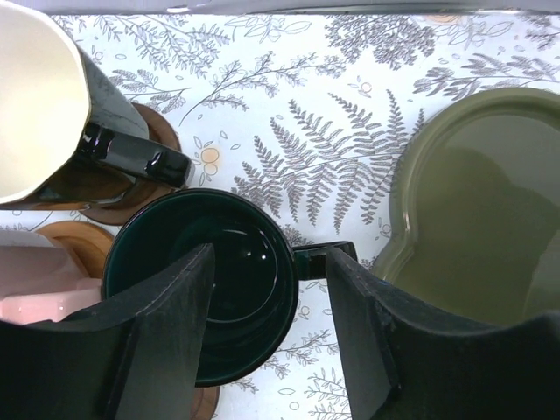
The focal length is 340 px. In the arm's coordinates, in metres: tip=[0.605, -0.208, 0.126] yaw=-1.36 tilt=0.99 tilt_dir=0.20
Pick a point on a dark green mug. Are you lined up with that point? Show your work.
Dark green mug: at (245, 276)
Where the gripper would land if lowered vertically: (269, 254)
Gap right in the image ≈ -0.013 m
Gap up in the image ≈ -0.012 m
Image right, in the arm's axes = (cos(yaw), sin(yaw)) = (cos(-1.36), sin(-1.36)) = (0.209, -0.978)
Image up, in the arm's axes = (-sin(yaw), cos(yaw)) = (0.978, 0.209)
Move = gap right × image right + gap up × image up = -0.013 × (0.209, -0.978) + (-0.012) × (0.978, 0.209) = (-0.014, 0.010) m
New position = tip + move = (0.605, -0.208) + (-0.014, 0.010) = (0.591, -0.198) m
Length of the move = √((-0.014)² + 0.010²) = 0.017 m
Lined up (within 0.02 m)? 0.017 < 0.02, so yes
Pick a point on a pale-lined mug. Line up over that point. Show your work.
Pale-lined mug: at (36, 96)
Where the gripper would land if lowered vertically: (269, 254)
Gap right in the image ≈ -0.099 m
Gap up in the image ≈ 0.066 m
Image right, in the arm's axes = (cos(yaw), sin(yaw)) = (cos(-1.36), sin(-1.36)) = (0.209, -0.978)
Image up, in the arm's axes = (-sin(yaw), cos(yaw)) = (0.978, 0.209)
Move = gap right × image right + gap up × image up = -0.099 × (0.209, -0.978) + 0.066 × (0.978, 0.209) = (0.044, 0.111) m
New position = tip + move = (0.605, -0.208) + (0.044, 0.111) = (0.649, -0.097) m
Length of the move = √(0.044² + 0.111²) = 0.119 m
Lined up before moving (within 0.02 m)? 0.119 ≥ 0.02, so no
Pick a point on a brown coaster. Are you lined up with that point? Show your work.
Brown coaster: at (211, 407)
Where the gripper would land if lowered vertically: (269, 254)
Gap right in the image ≈ -0.039 m
Gap up in the image ≈ -0.106 m
Image right, in the arm's axes = (cos(yaw), sin(yaw)) = (cos(-1.36), sin(-1.36)) = (0.209, -0.978)
Image up, in the arm's axes = (-sin(yaw), cos(yaw)) = (0.978, 0.209)
Move = gap right × image right + gap up × image up = -0.039 × (0.209, -0.978) + (-0.106) × (0.978, 0.209) = (-0.112, 0.016) m
New position = tip + move = (0.605, -0.208) + (-0.112, 0.016) = (0.493, -0.192) m
Length of the move = √((-0.112)² + 0.016²) = 0.113 m
Lined up (within 0.02 m)? 0.113 ≥ 0.02, so no
